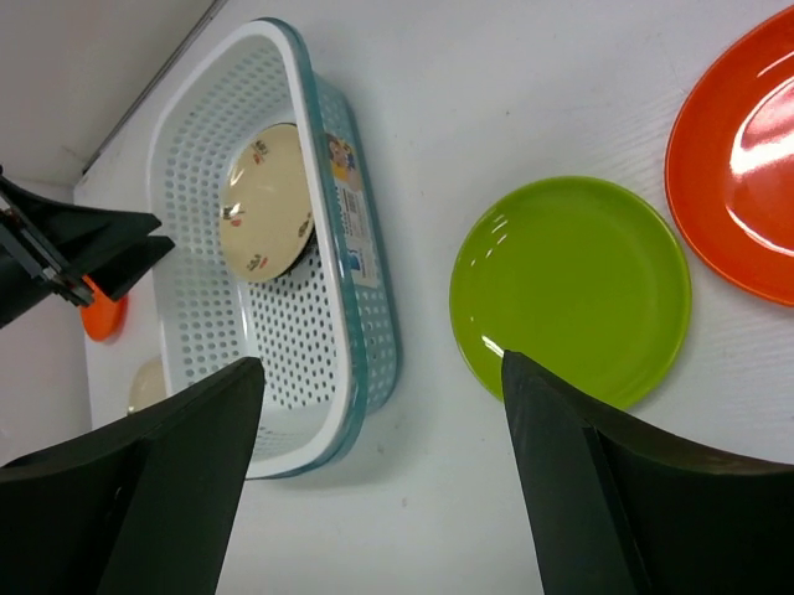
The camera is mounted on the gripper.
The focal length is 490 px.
is the orange plate @ (x=728, y=172) to the right of the robot's gripper? (yes/no)
=> Yes
Horizontal direction for moving the orange plate @ (x=728, y=172) to the green plate @ (x=572, y=273)? (left/right)
=> Left
To get to the green plate @ (x=572, y=273), what vertical direction in the photo does the orange plate @ (x=728, y=172) need to move in?
=> Down
Would advancing the gripper 0.064 m along its pointing direction leave the fingertips short of the point level with the green plate @ (x=572, y=273)? (yes/no)
=> Yes
